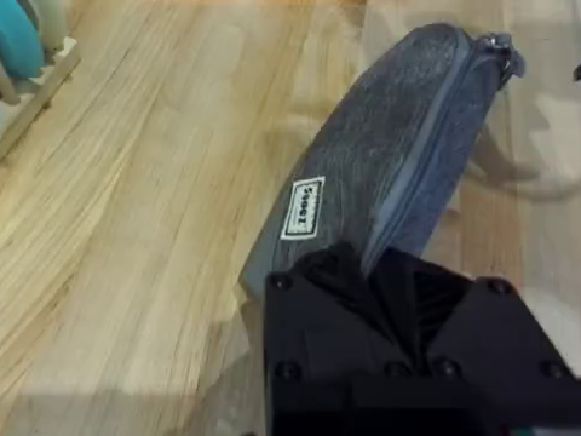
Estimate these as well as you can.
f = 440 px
**distance camera the bag at x=391, y=158**
214 millimeters

**What distance separates the bag at x=391, y=158 from the small white label at x=303, y=207?**
48 millimeters

**So is the surface at x=28, y=284 further from the camera than 410 millimeters, would you say?**
no

**In this image, which is closer: the small white label at x=303, y=207 or the surface at x=540, y=22?**
the small white label at x=303, y=207

